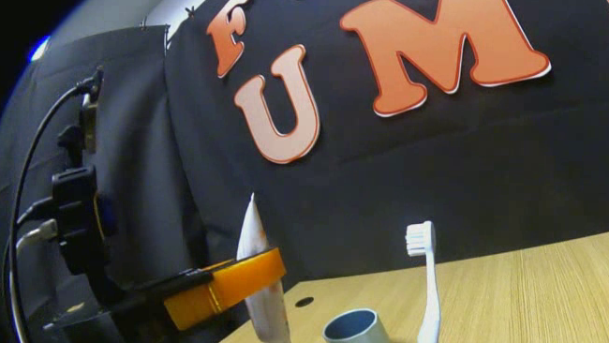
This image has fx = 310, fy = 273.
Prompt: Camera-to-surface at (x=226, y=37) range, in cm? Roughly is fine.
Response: About 95 centimeters.

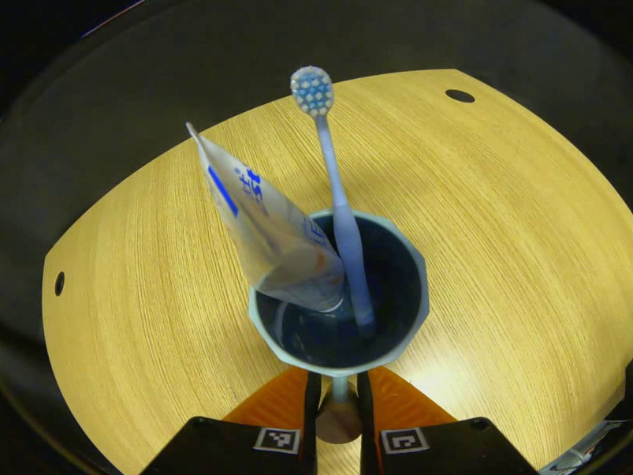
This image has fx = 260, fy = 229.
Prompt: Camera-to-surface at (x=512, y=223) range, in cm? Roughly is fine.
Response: About 23 centimeters.

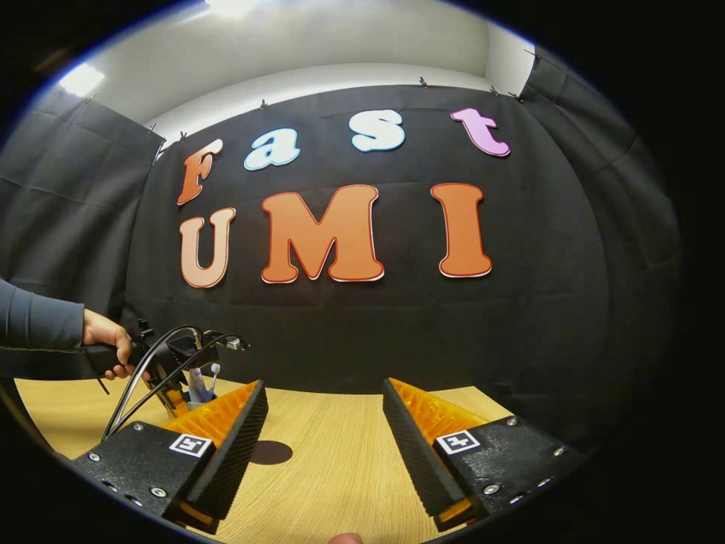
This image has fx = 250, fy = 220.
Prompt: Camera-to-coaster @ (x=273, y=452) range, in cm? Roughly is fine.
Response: About 31 centimeters.

